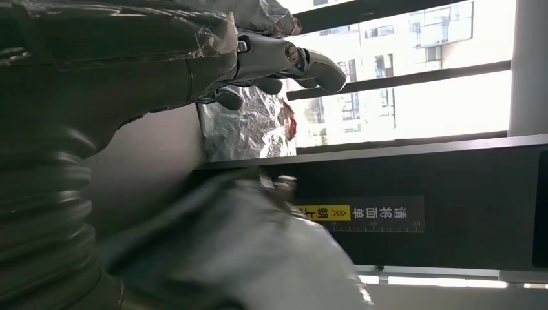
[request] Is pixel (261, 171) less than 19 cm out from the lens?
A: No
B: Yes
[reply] A
